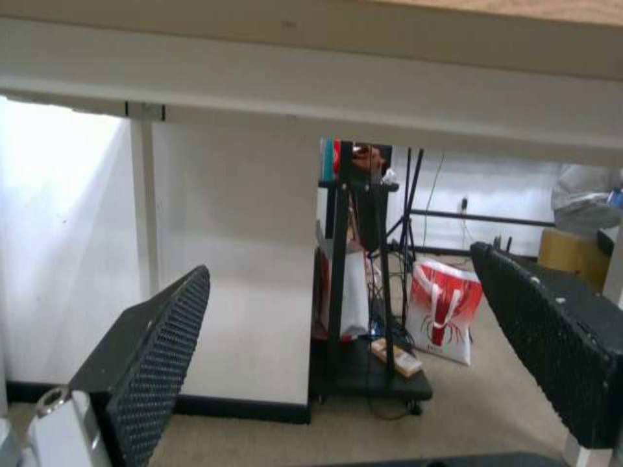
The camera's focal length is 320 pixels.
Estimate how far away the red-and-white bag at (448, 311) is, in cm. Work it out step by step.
Real span ≈ 26.1 cm
Edges: (410, 305), (473, 316)
Apparent span = √((473 − 410)² + (316 − 305)²) = 64 px
Depth = focal length × real span / apparent span = 320 × 26.1 / 64 = 130.5 cm
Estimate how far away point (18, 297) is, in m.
0.901
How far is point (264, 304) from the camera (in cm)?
91.5
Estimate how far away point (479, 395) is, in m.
1.191
